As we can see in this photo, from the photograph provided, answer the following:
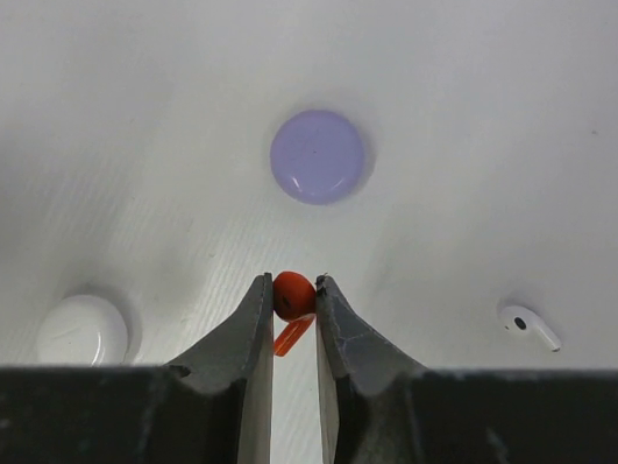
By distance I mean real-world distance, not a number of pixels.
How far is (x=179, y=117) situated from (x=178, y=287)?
98mm

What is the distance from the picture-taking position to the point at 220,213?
253 millimetres

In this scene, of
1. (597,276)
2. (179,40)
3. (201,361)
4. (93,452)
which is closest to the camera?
(93,452)

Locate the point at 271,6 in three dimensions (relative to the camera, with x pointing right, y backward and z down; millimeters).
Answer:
(-22, -261, -130)

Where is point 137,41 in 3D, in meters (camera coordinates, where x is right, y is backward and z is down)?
(-0.103, -0.270, -0.114)

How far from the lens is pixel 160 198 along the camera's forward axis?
0.848 feet

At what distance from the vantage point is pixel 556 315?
22.5 centimetres

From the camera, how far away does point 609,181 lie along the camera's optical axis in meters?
0.228

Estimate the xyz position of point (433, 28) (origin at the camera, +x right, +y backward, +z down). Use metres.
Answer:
(0.068, -0.248, -0.111)

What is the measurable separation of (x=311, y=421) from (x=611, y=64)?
24.1 centimetres

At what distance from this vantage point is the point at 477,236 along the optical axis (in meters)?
0.234

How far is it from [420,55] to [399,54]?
11 millimetres

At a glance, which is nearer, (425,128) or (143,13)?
(425,128)

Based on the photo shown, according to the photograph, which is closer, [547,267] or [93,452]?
[93,452]

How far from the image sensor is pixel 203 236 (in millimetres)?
253

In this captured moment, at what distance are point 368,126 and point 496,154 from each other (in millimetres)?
68

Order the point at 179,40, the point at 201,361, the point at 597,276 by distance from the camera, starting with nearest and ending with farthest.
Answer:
1. the point at 201,361
2. the point at 597,276
3. the point at 179,40

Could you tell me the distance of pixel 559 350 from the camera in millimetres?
222

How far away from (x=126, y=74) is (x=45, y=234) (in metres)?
0.107

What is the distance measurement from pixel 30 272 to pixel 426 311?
22.8cm

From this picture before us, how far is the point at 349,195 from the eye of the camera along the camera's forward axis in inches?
9.63

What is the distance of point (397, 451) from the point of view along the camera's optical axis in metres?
0.043

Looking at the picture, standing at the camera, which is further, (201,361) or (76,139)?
(76,139)
